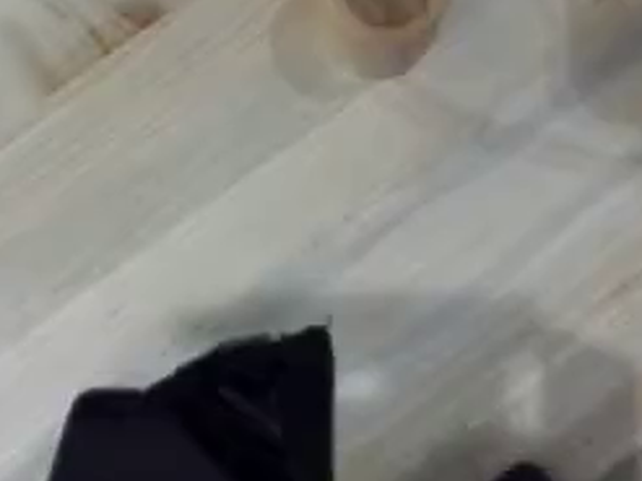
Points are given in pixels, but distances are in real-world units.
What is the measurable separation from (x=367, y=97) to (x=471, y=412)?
16.7 cm

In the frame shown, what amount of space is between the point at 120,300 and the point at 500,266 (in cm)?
19.1

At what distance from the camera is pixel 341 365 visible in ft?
1.54

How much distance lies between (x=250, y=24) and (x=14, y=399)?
0.725ft

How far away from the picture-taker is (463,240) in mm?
478

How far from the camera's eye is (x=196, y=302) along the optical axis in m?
0.47

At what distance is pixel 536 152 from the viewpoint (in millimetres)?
484

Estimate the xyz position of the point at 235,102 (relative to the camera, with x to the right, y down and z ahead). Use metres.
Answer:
(-0.043, -0.069, 0.483)

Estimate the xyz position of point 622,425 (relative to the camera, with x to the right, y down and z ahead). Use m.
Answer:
(0.152, 0.093, 0.470)

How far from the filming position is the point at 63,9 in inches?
19.15

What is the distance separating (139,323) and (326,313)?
0.09 m

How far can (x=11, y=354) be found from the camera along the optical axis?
467 mm

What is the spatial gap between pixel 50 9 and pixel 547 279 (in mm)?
286

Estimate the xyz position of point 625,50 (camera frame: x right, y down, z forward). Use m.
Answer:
(0.157, -0.098, 0.490)

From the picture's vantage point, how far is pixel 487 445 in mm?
467

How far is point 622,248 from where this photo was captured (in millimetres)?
480

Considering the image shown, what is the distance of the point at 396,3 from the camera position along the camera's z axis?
1.502ft

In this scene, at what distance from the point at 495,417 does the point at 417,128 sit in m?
0.15
